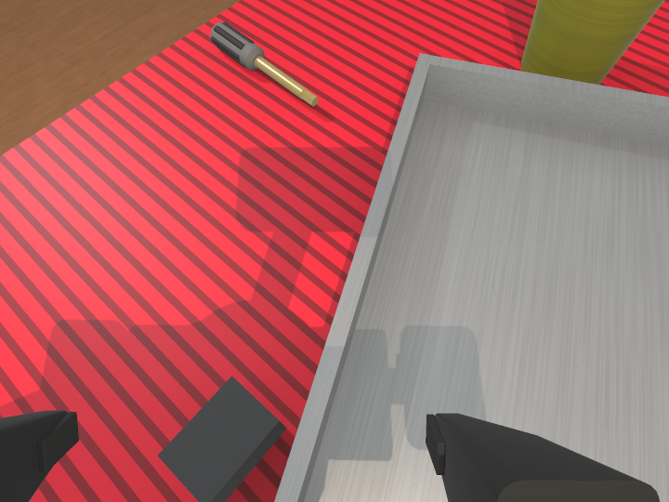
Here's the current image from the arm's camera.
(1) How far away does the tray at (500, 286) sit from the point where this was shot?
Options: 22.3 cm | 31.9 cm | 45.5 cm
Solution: 22.3 cm
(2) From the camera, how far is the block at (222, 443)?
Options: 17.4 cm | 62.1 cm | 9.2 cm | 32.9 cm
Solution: 17.4 cm
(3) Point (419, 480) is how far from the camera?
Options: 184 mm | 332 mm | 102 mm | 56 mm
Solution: 184 mm
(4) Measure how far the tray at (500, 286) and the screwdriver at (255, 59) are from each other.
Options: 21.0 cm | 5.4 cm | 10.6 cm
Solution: 21.0 cm
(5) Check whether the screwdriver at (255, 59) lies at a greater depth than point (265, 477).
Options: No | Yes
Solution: Yes
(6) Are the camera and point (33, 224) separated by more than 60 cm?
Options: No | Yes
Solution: No
